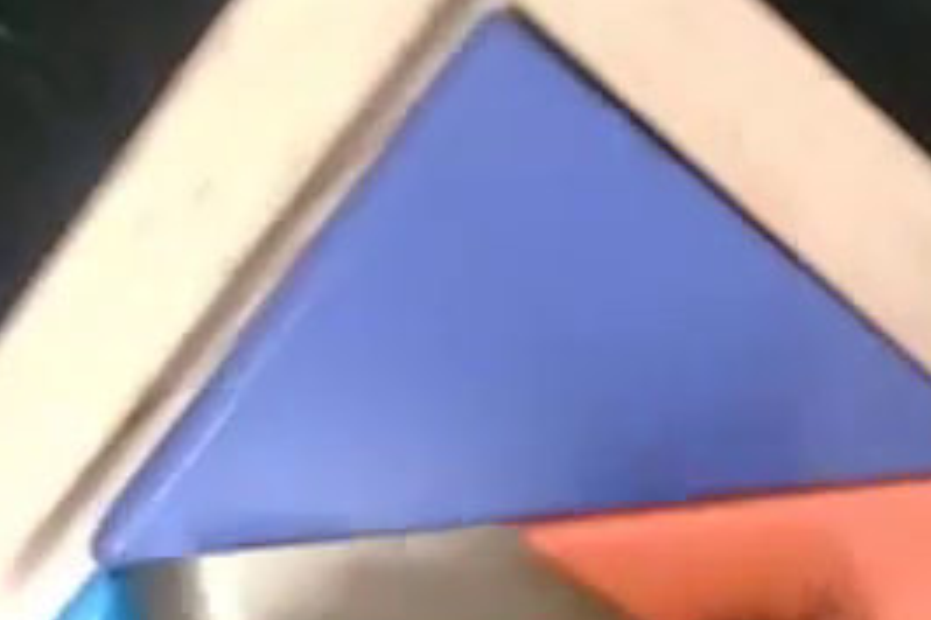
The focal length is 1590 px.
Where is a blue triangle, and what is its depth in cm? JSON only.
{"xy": [533, 327], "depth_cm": 10.6}
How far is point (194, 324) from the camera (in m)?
0.106
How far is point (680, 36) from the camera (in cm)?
9.6
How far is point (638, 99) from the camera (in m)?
0.099
